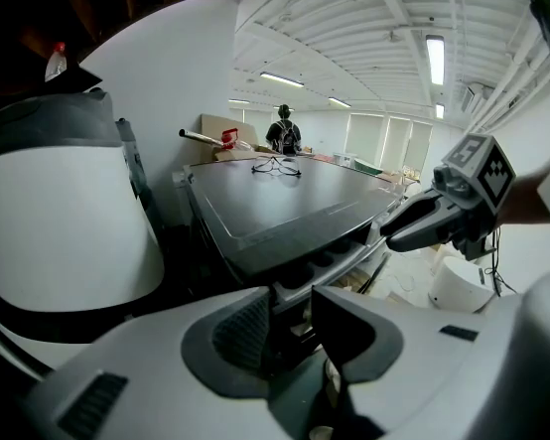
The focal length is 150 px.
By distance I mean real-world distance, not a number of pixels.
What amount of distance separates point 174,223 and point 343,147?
6.330 meters

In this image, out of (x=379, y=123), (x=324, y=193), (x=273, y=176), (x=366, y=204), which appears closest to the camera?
(x=366, y=204)

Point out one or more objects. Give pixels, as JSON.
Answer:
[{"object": "detergent drawer", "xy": [306, 266]}]

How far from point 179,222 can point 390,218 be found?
5.421 ft

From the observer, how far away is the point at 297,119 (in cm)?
600.9

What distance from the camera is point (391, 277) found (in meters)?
1.457

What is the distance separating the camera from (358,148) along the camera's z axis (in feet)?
16.579

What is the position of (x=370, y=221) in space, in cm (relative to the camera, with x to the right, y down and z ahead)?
(15.2, 0.4, 20.8)

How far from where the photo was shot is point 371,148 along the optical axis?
4.729m

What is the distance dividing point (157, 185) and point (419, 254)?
3484 millimetres

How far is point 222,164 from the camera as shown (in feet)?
1.611

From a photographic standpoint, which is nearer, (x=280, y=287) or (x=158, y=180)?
(x=280, y=287)

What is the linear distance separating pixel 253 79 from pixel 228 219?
15.515 ft

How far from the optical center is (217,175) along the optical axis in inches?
14.70

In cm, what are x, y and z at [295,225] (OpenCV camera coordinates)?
(2.6, 0.8, 18.8)

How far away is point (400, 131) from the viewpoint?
381.5 cm

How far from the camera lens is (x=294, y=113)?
5961 millimetres

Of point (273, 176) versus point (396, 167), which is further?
point (396, 167)
